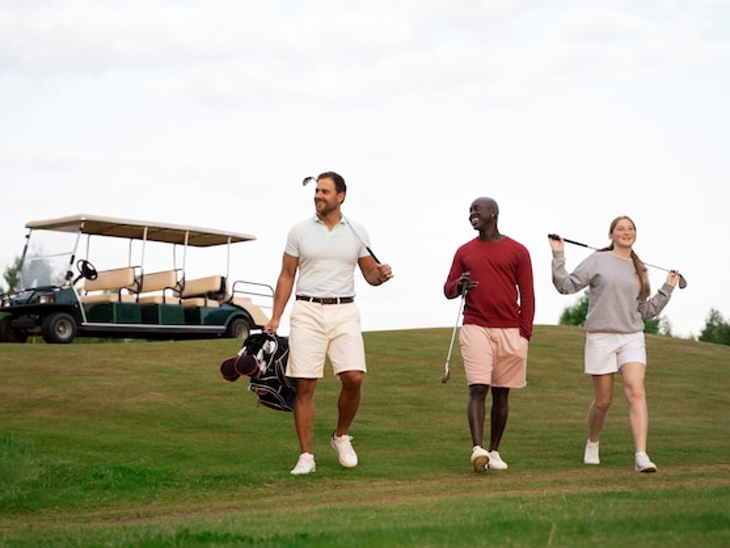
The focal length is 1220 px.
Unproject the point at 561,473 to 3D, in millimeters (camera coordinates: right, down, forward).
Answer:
(1666, 1694, 10357)

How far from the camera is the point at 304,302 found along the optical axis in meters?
9.95

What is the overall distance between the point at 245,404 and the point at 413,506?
882 cm

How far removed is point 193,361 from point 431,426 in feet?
21.4

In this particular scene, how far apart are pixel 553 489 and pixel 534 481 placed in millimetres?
598

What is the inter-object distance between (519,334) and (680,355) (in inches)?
649

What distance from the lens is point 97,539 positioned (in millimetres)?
6742

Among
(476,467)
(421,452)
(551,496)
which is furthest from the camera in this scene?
(421,452)

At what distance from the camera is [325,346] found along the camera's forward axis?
10.1 m

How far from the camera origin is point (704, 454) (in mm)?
12481

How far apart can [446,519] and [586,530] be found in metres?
1.01

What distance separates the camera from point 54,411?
15477 mm

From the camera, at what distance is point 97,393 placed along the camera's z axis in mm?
16908

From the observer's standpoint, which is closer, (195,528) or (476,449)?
(195,528)

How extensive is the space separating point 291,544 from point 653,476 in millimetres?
4971

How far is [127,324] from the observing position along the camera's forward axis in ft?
79.2

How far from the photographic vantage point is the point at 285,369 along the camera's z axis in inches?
403

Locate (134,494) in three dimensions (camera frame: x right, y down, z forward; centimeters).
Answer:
(-182, 175, 964)

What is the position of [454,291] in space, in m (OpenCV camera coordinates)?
(0.75, 0.15, 10.23)

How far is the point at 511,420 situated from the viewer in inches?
643

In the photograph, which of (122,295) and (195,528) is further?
(122,295)

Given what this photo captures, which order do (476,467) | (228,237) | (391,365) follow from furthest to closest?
(228,237) > (391,365) > (476,467)
